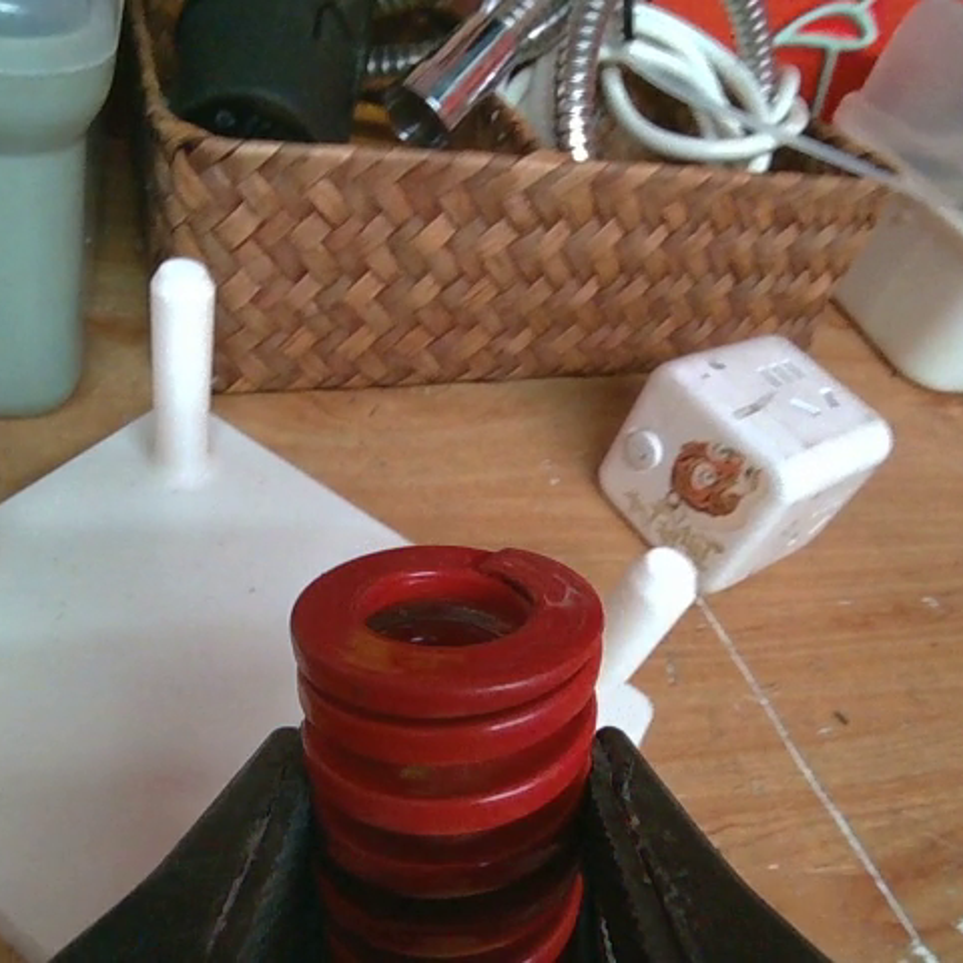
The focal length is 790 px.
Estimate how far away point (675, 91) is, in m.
0.287
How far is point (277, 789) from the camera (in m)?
0.074
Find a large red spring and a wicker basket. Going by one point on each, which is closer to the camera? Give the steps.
Large red spring: pixel (446, 661), depth: about 6.6 cm
Wicker basket: pixel (492, 259), depth: about 24.1 cm
Depths: 6.6 < 24.1
Answer: large red spring
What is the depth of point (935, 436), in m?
0.349
